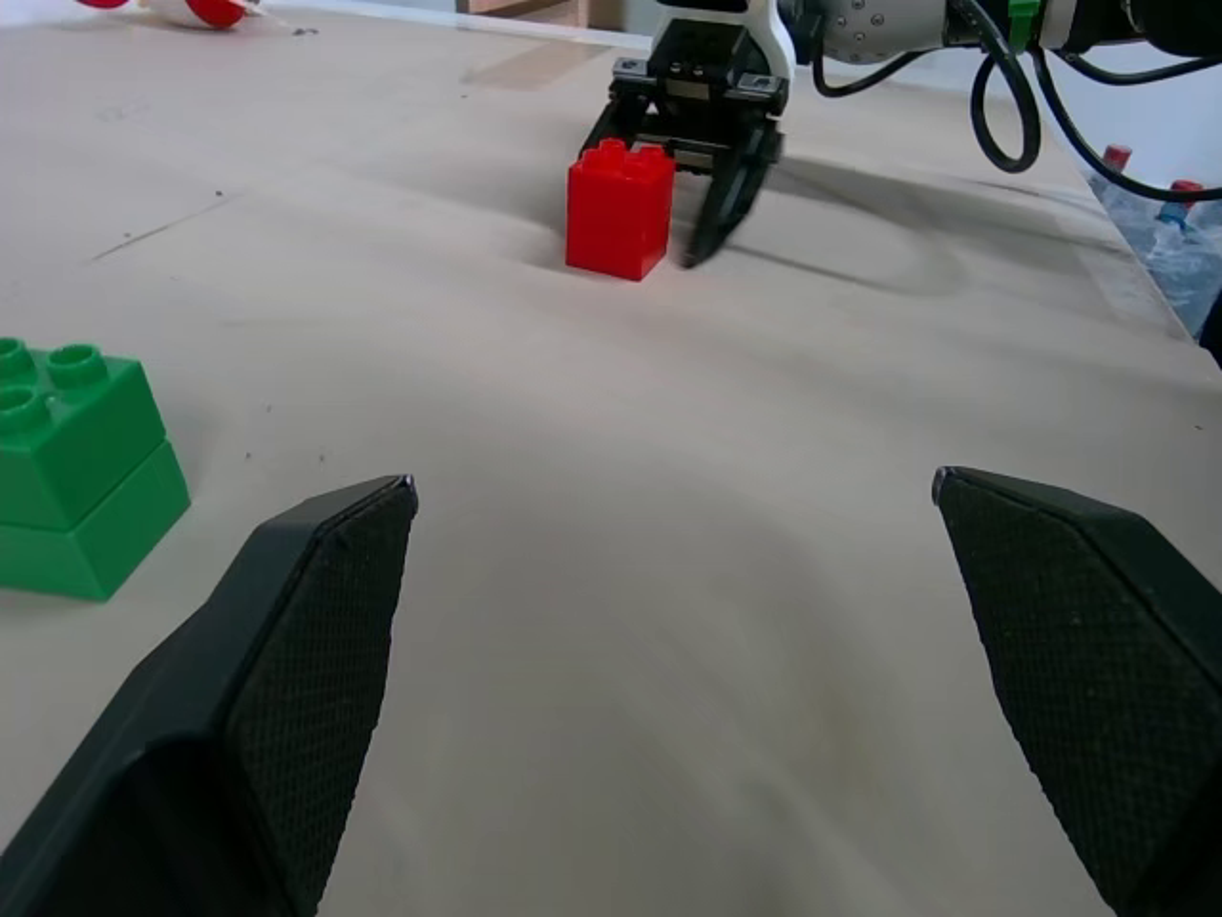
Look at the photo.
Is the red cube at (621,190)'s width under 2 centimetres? Nope
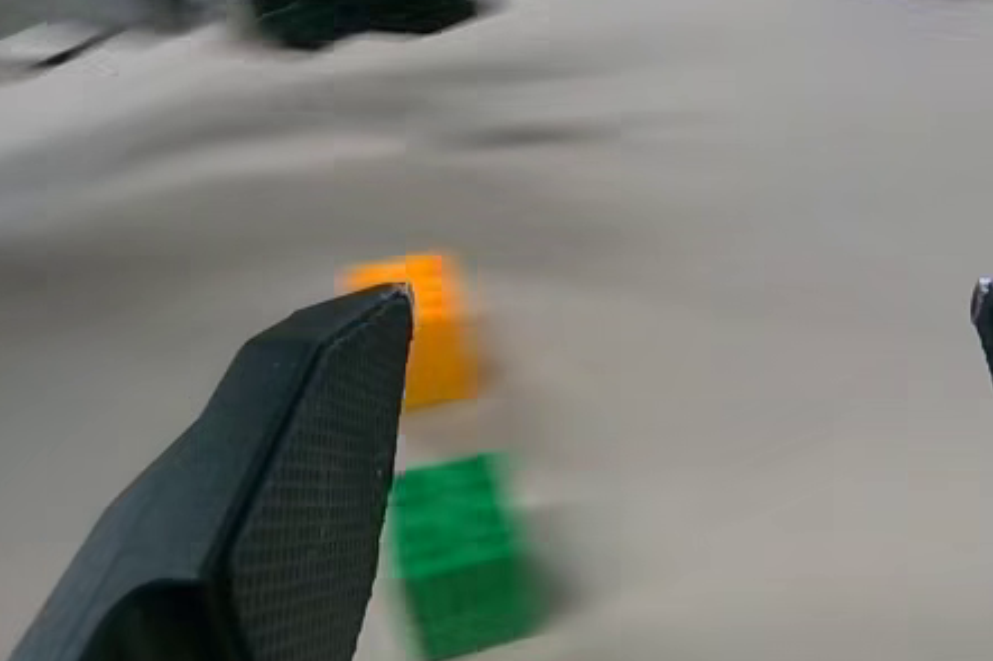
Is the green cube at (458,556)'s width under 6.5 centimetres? Yep
